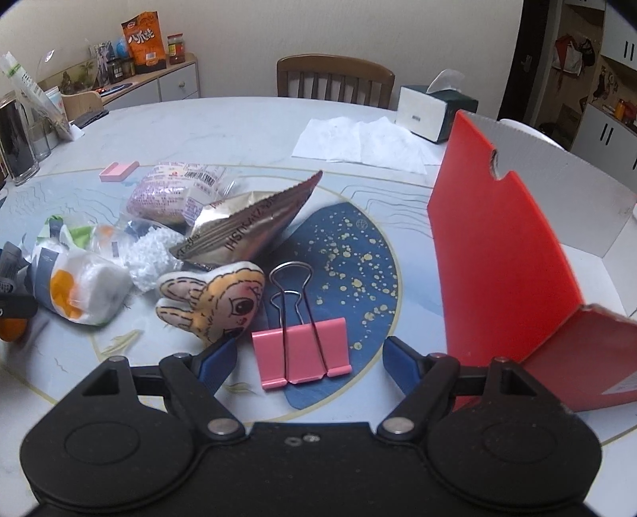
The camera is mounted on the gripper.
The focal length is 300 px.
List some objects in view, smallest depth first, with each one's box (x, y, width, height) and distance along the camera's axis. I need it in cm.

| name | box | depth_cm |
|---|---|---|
| plush rabbit toy | [156, 262, 110, 84] | 13.7 |
| white plastic package | [31, 238, 101, 87] | 15.1 |
| pink binder clip | [252, 261, 100, 128] | 15.2 |
| silver foil snack bag | [170, 171, 152, 96] | 15.9 |
| white plastic package | [89, 219, 96, 74] | 18.0 |
| white plastic package | [125, 162, 109, 64] | 21.4 |
| pink eraser | [99, 161, 40, 21] | 29.9 |
| white paper napkin | [292, 117, 154, 58] | 37.0 |
| tissue box | [395, 86, 83, 57] | 38.0 |
| glass jar | [107, 58, 16, 26] | 71.9 |
| glass jar | [121, 58, 14, 22] | 75.6 |
| glass jar | [168, 33, 18, 32] | 82.5 |
| wooden chair | [277, 54, 118, 55] | 88.4 |

